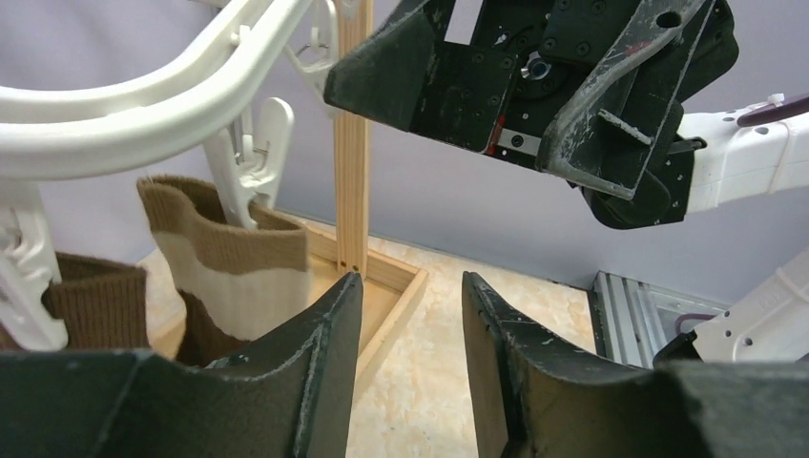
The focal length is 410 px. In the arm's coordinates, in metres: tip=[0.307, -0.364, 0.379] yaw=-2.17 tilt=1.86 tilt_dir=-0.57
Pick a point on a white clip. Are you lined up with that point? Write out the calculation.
White clip: pixel (258, 153)
Where the gripper would land if lowered vertically: below the image
Offset right in the image ~ -0.056 m
Offset up in the image ~ 0.019 m
Image right, in the arm's axes = (cos(yaw), sin(yaw)) = (cos(-2.17), sin(-2.17)) = (-0.564, -0.826)
Image up, in the arm's axes = (-sin(yaw), cos(yaw)) = (0.826, -0.564)
Move = offset right * image right + offset up * image up = -0.056 * (-0.564, -0.826) + 0.019 * (0.826, -0.564) = (0.047, 0.036) m
Target = tip + move = (0.307, -0.364) + (0.047, 0.036) = (0.354, -0.328) m
Length of the move = sqrt(0.047**2 + 0.036**2) = 0.059 m
Lined up (within 0.02 m)? 0.059 >= 0.02, so no
